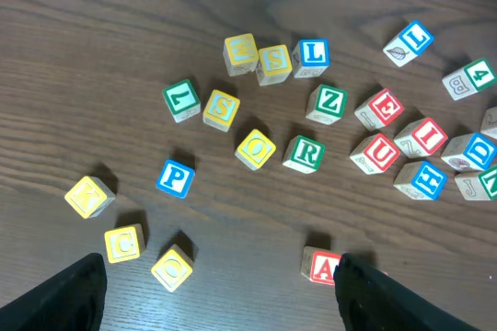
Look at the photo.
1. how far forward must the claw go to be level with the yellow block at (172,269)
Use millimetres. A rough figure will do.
140 millimetres
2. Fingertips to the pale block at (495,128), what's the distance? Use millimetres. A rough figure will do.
390 millimetres
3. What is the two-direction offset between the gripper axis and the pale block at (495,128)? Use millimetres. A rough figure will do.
right: 305 millimetres and down: 34 millimetres
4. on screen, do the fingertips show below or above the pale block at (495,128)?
below
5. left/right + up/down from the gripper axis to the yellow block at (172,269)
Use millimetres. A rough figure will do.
left: 43 millimetres and down: 142 millimetres
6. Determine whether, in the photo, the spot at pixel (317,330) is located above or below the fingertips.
below
